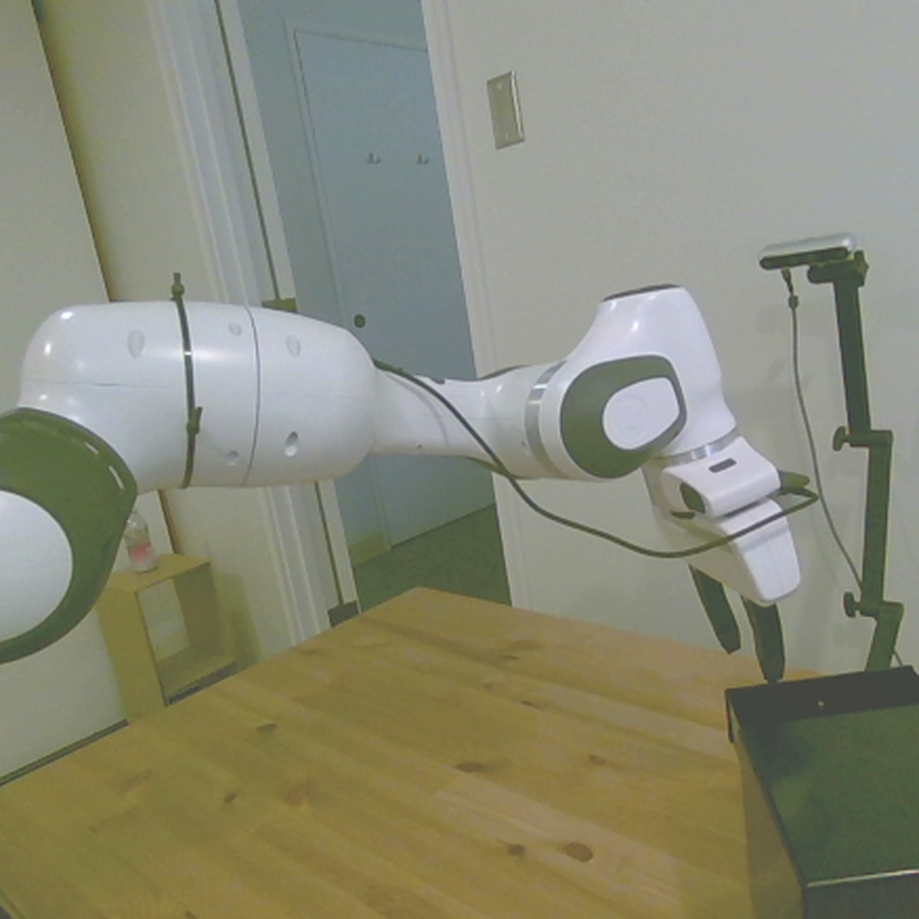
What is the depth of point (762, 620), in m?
0.68
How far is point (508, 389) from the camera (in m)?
0.66
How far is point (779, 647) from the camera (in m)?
0.69
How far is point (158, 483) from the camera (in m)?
0.46
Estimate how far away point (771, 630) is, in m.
0.68
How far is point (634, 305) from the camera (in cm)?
62.3
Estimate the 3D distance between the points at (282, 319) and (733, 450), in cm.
36.0
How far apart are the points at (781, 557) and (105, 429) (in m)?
0.46
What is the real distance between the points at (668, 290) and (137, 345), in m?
0.37
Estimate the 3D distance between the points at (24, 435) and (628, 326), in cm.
39.8
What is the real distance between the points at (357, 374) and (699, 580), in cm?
40.7
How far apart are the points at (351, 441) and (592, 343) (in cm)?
21.1
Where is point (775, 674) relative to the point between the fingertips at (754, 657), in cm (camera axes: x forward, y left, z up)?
-4.7, -0.6, -0.5
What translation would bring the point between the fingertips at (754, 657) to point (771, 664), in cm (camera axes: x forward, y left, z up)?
-5.3, -0.1, 0.5
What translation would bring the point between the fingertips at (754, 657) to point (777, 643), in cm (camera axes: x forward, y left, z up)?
-5.9, -0.4, 2.4
